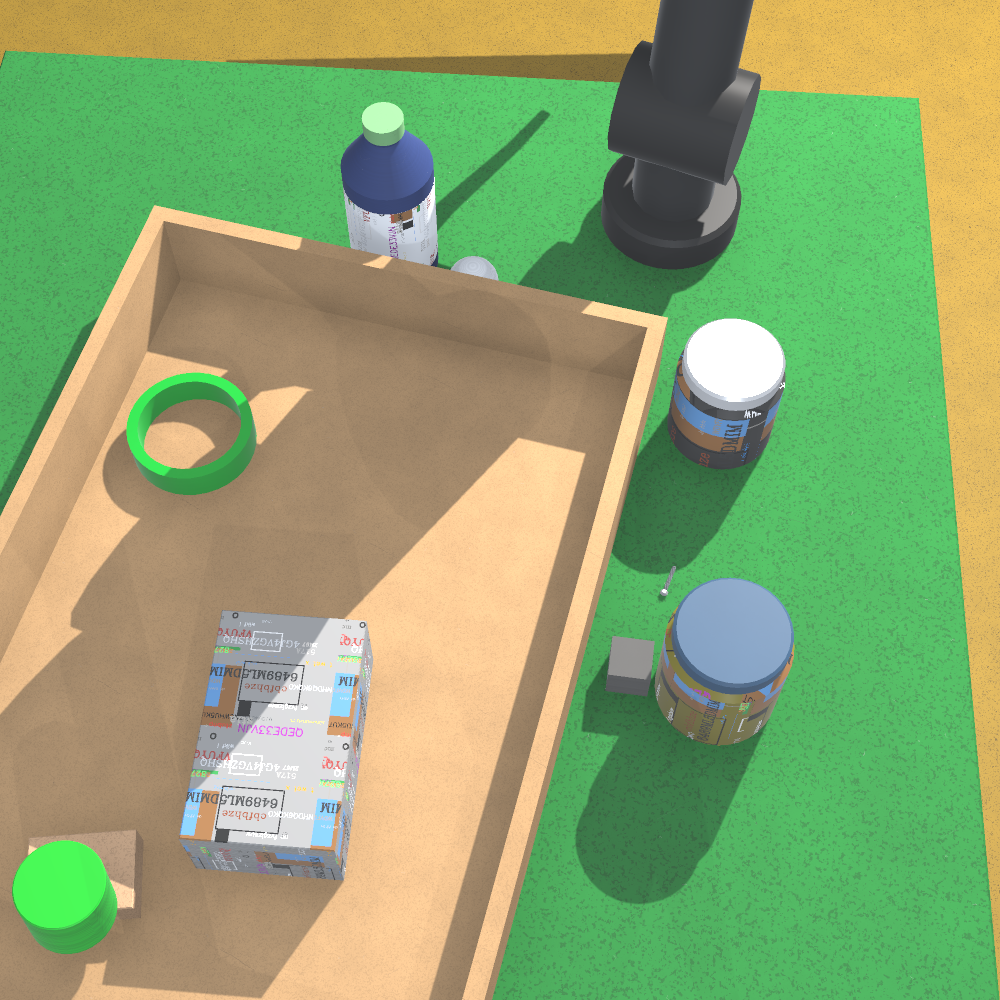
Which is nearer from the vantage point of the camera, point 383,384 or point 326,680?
point 326,680

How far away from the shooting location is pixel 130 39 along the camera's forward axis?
2.555 m

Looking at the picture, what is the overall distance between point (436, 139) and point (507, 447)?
0.314 meters

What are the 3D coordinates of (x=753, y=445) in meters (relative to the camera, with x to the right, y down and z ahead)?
(0.184, -0.040, 1.110)

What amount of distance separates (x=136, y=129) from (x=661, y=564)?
595 millimetres

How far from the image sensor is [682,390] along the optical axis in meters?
1.082

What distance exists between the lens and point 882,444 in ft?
3.765

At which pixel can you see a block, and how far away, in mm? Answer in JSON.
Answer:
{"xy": [630, 666], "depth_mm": 1027}

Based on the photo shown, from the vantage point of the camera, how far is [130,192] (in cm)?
126.7

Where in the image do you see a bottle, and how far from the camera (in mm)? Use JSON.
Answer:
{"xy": [390, 189], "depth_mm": 1115}

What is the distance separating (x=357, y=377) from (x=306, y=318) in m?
0.070

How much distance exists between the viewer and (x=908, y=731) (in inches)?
40.75

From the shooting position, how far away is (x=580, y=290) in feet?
3.997

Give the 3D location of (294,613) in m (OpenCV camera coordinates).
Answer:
(-0.145, 0.080, 1.074)

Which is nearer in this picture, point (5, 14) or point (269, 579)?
point (269, 579)

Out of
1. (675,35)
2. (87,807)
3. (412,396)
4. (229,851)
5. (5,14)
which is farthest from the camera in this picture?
(5,14)

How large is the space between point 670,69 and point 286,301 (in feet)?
1.138

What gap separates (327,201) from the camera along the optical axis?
126.3 cm

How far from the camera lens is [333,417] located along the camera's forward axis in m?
1.155
